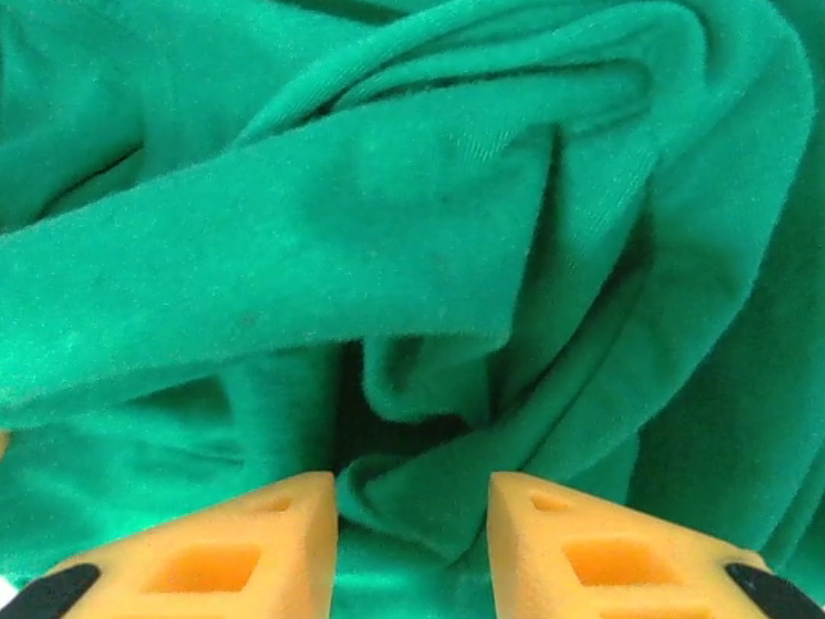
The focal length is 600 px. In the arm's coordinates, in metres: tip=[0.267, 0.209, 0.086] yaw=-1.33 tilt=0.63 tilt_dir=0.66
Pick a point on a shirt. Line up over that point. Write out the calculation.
Shirt: pixel (424, 491)
Spot straight below the gripper: (432, 484)
Error right in the image ~ -0.001 m
Error up in the image ~ -0.001 m
Image right, in the arm's axes = (cos(yaw), sin(yaw)) = (cos(-1.33), sin(-1.33)) = (0.238, -0.971)
Image up, in the arm's axes = (-sin(yaw), cos(yaw)) = (0.971, 0.238)
Move = error right * image right + error up * image up = -0.001 * (0.238, -0.971) + (-0.001) * (0.971, 0.238) = (-0.001, 0.001) m
Target = tip + move = (0.267, 0.209) + (-0.001, 0.001) = (0.266, 0.210) m
Length of the move = sqrt((-0.001)**2 + 0.001**2) = 0.001 m
Lined up before moving (within 0.02 m)? 0.001 < 0.02, so yes
